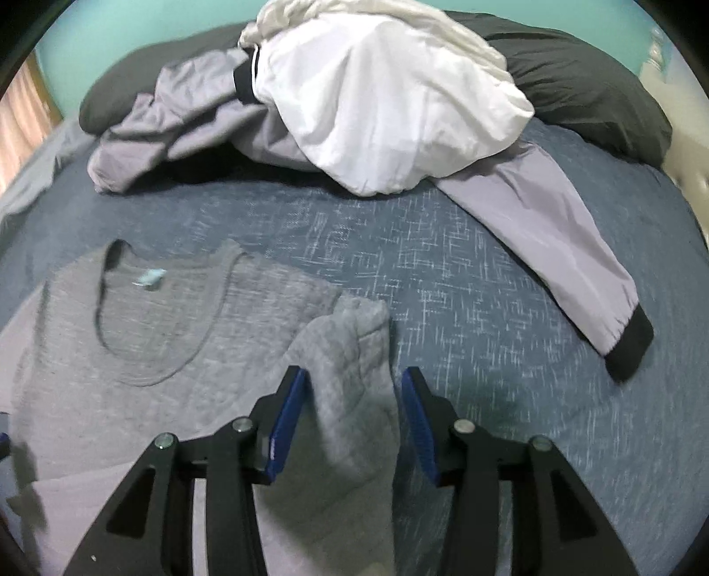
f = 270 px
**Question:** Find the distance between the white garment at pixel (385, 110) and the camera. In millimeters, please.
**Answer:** 169

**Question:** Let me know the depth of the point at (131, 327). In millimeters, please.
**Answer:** 158

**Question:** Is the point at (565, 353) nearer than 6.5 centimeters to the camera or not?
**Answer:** No

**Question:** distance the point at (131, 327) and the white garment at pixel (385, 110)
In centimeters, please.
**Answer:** 25.8

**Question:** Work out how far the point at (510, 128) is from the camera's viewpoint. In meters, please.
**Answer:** 0.188

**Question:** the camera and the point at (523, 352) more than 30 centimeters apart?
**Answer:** No

